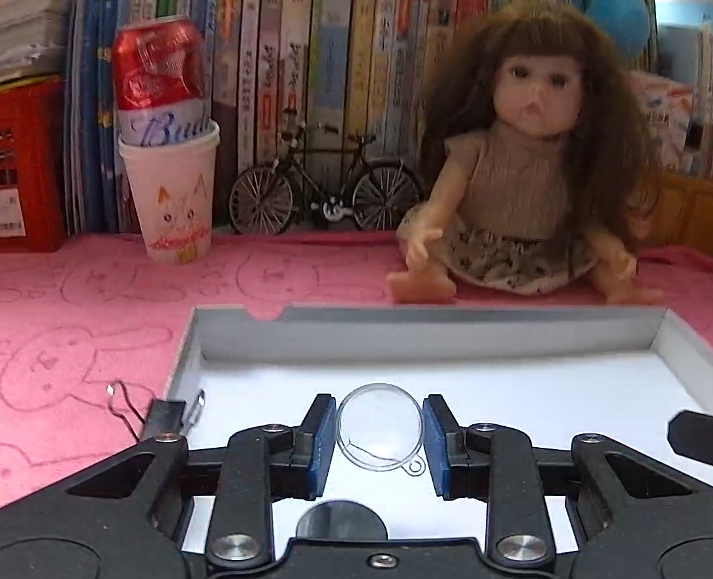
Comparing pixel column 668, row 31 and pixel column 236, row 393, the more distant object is pixel column 668, row 31.
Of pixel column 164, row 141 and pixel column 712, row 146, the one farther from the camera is pixel column 712, row 146.
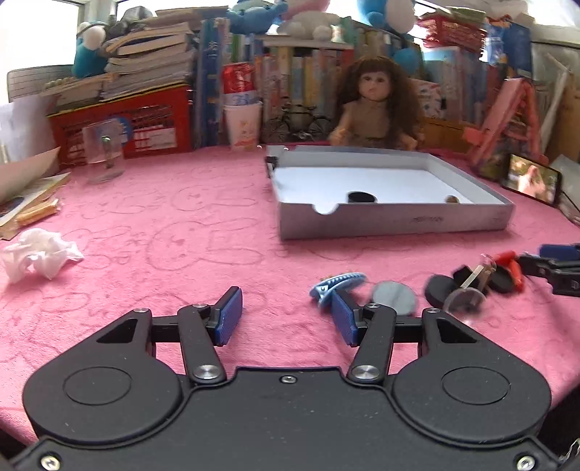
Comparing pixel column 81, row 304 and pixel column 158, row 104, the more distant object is pixel column 158, row 104.
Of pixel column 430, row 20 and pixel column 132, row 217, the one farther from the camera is pixel column 430, row 20.
